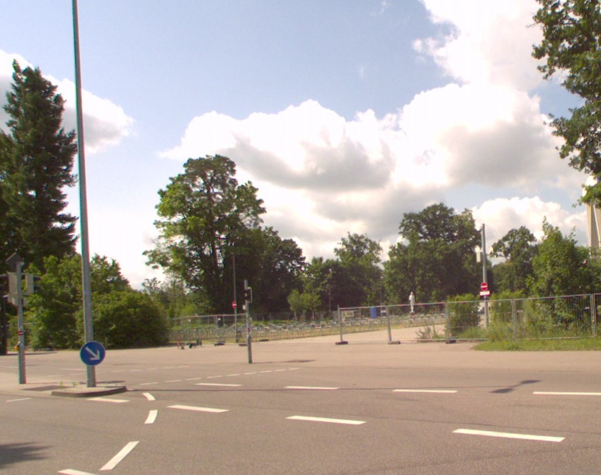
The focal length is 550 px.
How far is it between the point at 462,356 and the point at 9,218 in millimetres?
49280

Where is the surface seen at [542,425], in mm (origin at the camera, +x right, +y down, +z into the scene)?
(3233, 2468, 6599)

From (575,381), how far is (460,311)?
17.5m

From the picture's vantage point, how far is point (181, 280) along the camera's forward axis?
249 feet

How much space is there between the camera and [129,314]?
42.2 metres

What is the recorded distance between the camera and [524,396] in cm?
948

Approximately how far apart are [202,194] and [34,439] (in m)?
60.3

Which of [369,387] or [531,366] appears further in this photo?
[531,366]

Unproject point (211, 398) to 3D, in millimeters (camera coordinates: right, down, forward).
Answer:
(-1743, 3311, 11633)

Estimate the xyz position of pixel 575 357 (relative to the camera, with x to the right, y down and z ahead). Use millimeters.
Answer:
(8757, 3714, 15755)

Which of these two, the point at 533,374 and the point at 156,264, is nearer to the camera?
the point at 533,374

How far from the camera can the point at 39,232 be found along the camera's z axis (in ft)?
178

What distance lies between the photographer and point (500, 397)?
9368 mm

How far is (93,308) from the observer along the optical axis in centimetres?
4158

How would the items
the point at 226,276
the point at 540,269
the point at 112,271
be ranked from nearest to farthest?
the point at 540,269 → the point at 112,271 → the point at 226,276

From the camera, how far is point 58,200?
53420 millimetres

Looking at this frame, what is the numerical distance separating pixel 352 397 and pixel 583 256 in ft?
61.6

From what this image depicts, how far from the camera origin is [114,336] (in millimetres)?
39912

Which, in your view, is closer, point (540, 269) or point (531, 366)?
point (531, 366)

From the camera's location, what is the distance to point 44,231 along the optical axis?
60.1m

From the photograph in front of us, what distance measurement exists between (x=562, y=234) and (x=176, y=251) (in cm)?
4841

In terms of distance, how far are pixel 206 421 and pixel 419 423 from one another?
11.2 ft

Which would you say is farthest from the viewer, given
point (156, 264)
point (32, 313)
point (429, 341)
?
point (156, 264)
